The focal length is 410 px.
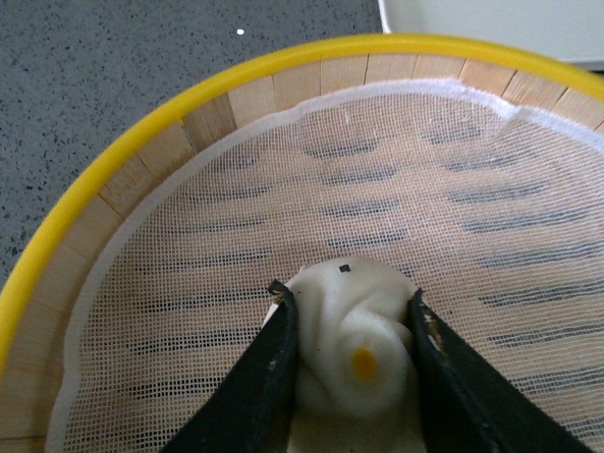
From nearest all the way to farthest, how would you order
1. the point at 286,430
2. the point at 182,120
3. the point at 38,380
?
the point at 286,430 < the point at 38,380 < the point at 182,120

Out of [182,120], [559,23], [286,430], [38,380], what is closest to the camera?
[286,430]

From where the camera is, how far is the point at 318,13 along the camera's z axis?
0.24m

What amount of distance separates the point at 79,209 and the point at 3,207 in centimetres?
10.5

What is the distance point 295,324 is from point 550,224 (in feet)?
0.35

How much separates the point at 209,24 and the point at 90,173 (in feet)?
0.52

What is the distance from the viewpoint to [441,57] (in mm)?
140

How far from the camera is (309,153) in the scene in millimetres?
154

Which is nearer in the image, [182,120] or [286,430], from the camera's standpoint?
[286,430]

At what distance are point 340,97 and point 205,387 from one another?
0.11m

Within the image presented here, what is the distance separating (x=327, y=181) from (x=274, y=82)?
4.0 centimetres

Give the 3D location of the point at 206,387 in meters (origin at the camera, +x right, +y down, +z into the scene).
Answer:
(-0.029, 0.048, 0.122)

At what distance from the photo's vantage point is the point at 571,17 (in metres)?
0.24

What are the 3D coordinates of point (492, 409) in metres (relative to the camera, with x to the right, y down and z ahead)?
(0.030, 0.029, 0.062)

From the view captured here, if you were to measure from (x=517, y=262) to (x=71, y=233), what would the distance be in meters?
0.14

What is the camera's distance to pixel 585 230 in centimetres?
13.7

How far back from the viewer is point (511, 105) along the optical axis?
143 mm

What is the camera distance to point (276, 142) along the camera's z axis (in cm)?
15.2

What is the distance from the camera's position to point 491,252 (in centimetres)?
13.9

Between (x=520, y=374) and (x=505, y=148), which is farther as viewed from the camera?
(x=505, y=148)

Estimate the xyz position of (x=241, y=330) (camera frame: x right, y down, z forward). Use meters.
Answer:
(-0.019, 0.033, 0.130)

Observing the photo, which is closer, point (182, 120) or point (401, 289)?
point (401, 289)

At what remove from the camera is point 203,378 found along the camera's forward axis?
4.85 inches
